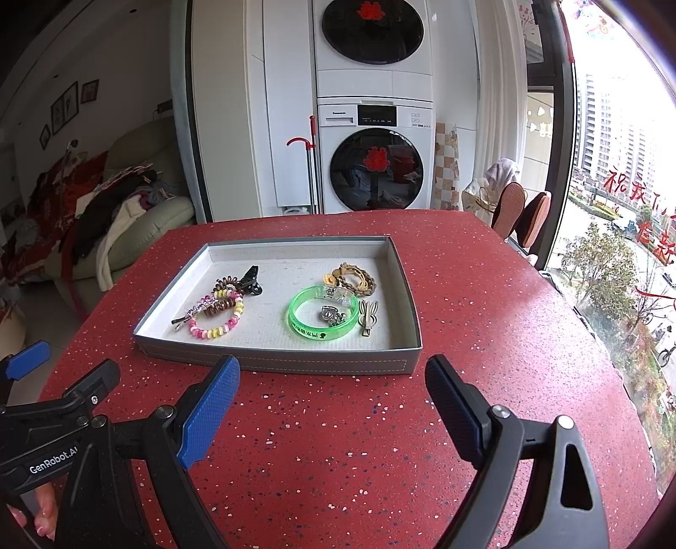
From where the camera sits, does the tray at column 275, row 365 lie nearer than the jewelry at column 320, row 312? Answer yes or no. Yes.
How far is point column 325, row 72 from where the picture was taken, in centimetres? 94.9 centimetres.
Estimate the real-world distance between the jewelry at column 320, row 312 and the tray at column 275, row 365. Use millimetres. 90 millimetres.
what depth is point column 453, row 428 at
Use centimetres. 7.3 centimetres.
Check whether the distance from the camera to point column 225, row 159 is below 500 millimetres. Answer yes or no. No.
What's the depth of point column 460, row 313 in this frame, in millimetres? 280 millimetres.
